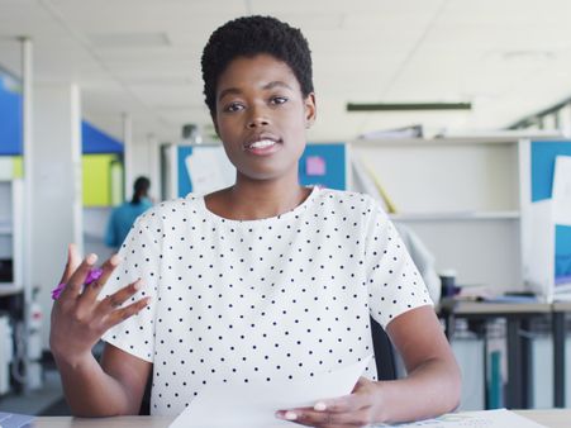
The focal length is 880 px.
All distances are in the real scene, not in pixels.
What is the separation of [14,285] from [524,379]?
3572mm

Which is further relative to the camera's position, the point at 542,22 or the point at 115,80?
the point at 115,80

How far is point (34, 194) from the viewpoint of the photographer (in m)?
8.24

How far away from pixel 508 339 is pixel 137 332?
8.88 feet

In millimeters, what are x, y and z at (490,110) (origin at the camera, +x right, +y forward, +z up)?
(2660, 11514, 1338)

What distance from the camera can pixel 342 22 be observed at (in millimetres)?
6592

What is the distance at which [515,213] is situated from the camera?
4552 millimetres

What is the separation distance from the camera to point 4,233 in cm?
615

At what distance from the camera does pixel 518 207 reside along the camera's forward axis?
4618mm

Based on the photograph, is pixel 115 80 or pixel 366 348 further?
pixel 115 80

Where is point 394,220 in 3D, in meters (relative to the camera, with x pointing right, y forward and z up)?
(0.56, 4.56, -0.04)

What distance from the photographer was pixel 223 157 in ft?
15.1

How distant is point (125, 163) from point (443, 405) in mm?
11400

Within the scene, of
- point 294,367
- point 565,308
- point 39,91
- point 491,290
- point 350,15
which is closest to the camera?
point 294,367

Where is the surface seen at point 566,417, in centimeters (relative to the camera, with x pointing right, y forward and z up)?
(37, 117, -27)

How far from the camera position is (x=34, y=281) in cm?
834

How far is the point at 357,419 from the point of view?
1036 mm

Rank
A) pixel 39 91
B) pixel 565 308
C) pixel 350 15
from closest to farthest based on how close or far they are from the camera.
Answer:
pixel 565 308, pixel 350 15, pixel 39 91

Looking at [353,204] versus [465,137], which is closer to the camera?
[353,204]

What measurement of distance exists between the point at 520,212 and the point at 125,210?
15.7 feet

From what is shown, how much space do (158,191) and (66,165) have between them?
692 cm

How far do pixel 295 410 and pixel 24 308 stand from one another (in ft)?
18.9

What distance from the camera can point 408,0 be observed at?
603 cm
